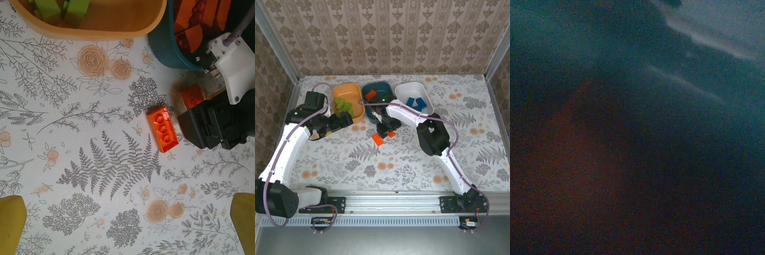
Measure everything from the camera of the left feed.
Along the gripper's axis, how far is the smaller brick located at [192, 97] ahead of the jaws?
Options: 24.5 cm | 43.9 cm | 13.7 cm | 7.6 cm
24.5 cm

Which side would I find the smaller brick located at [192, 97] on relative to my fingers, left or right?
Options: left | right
right

